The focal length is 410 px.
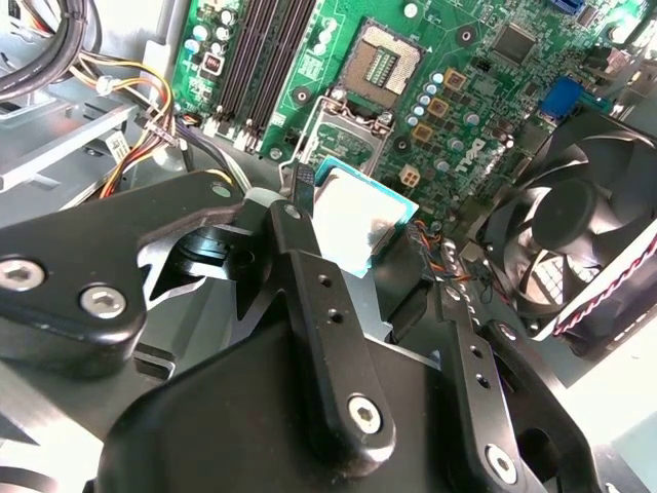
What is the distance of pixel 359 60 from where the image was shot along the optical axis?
24.9cm

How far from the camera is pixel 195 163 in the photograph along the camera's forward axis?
0.30 metres

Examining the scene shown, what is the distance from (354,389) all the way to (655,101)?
24.4 cm

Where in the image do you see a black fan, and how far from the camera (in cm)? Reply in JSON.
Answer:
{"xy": [575, 220], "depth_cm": 18.5}

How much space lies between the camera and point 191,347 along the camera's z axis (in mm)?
271

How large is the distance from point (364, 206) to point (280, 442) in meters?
0.10

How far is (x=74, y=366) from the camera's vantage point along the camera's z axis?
2.42 inches

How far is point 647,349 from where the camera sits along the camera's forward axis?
0.16 m

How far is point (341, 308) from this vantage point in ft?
0.27

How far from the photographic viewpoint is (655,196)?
0.523 feet

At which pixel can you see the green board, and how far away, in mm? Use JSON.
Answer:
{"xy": [467, 114], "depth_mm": 262}

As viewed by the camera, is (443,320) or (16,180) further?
(16,180)

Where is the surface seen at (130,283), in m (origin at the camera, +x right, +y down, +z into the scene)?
(-0.034, 0.007, 0.070)

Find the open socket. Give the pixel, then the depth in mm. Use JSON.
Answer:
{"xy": [382, 70], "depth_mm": 252}

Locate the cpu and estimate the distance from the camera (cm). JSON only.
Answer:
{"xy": [359, 211], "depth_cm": 14.6}

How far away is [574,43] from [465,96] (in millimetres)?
68

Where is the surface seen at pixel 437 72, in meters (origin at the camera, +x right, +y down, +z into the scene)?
(0.069, -0.107, 0.252)

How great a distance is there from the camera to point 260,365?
0.230 feet

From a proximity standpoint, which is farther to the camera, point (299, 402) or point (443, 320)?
point (443, 320)

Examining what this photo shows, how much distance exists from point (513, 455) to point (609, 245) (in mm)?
136

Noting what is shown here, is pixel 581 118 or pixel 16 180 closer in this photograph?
pixel 16 180
